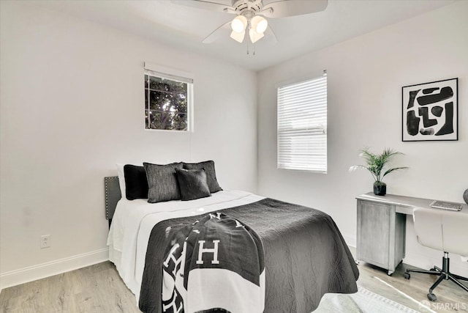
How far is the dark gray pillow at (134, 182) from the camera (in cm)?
260.5
